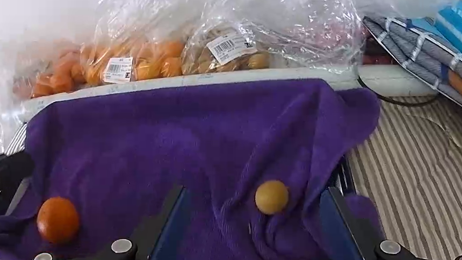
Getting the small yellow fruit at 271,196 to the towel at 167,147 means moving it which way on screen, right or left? left
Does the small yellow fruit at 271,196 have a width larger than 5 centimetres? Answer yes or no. no
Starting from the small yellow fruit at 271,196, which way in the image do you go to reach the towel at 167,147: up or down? up
